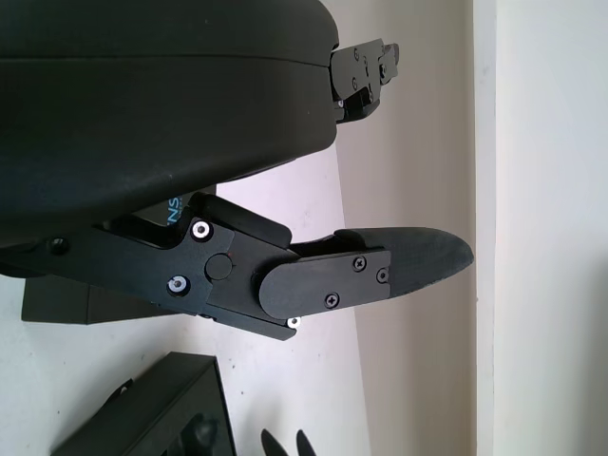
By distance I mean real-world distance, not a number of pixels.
The distance from the point at (57,440) to the point at (600,164) is 61.6 cm.
Measured from the camera, the closer of the point at (399,25) and the point at (65,409) is the point at (65,409).
Of the point at (462,166) and the point at (57,440), the more remote from the camera is the point at (462,166).
The point at (98,338) sits 20.0 cm from the camera.
The point at (548,255) lies at roughly 53.2 cm from the camera.
Relative to the camera, the point at (600,164) sits at a depth of 48.0 cm.
Between the point at (462,166) and the point at (548,255), the distance is 17.6 cm.
